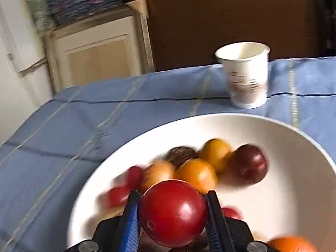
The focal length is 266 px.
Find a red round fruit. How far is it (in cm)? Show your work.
Position in the image: (172, 213)
Opposite edges: (145, 190), (199, 236)
Size in the image = √((199 − 145)² + (236 − 190)²) = 71 px
Actual size ≈ 3.0 cm
Depth = focal length × actual size / size in the image = 266 × 3.0 / 71 = 11.2 cm
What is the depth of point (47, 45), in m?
1.39
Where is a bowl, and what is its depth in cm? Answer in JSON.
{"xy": [321, 182], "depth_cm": 21.6}
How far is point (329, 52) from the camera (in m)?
1.01
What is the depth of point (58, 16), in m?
1.43
